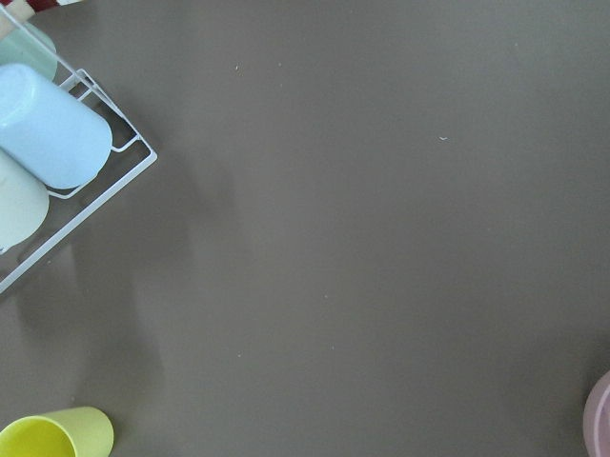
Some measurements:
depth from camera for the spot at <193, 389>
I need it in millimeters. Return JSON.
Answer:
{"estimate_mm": 368}
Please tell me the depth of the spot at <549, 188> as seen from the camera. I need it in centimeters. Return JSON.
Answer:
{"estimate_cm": 44.6}
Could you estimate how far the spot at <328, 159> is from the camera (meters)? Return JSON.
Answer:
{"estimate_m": 0.426}
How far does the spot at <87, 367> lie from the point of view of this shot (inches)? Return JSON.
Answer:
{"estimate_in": 14.3}
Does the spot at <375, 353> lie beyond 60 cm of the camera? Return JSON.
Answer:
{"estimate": false}
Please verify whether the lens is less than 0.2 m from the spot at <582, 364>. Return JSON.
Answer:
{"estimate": false}
